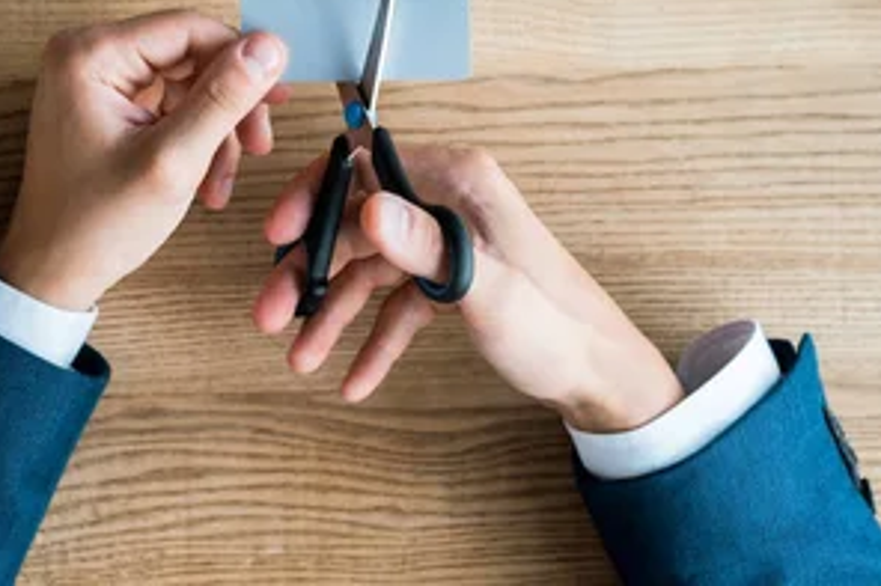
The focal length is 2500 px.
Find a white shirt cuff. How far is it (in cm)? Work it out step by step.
Pixel: (697, 414)
Opposite edges: (599, 477), (769, 346)
Size in the image = √((769 − 599)² + (477 − 346)²) = 215 px
Real size ≈ 8.4 cm
Distance = focal length × real size / size in the image = 2500 × 8.4 / 215 = 97.7 cm
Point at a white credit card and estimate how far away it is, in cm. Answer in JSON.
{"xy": [349, 4], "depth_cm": 94.0}
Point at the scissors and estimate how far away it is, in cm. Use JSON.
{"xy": [382, 168], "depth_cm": 91.8}
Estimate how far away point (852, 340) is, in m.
1.020
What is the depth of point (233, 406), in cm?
100.9
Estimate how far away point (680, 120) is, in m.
1.017
